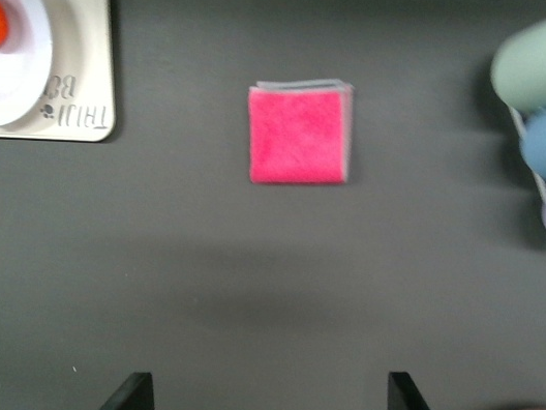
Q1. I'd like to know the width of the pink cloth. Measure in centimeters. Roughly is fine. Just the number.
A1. 12

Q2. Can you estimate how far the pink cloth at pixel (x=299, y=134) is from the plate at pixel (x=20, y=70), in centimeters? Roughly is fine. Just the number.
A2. 41

